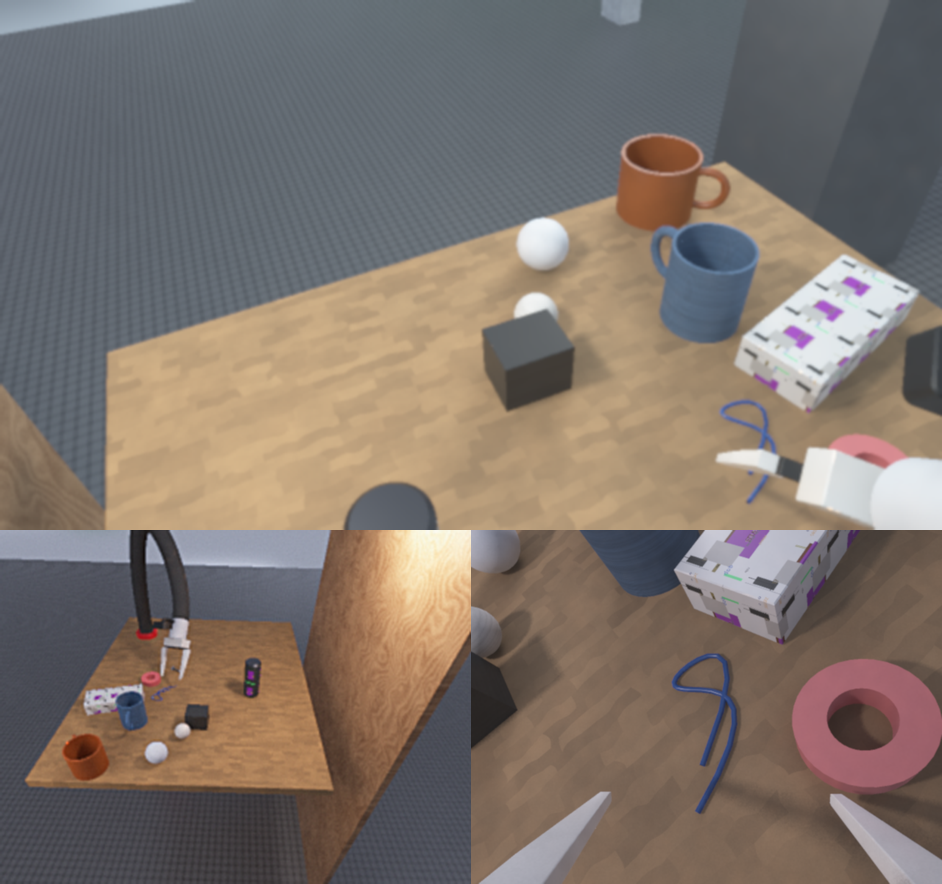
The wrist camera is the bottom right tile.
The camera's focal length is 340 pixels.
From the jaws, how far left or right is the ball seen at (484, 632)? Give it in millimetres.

Left 185 mm.

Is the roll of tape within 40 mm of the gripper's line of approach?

No.

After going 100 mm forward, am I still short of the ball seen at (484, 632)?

Yes.

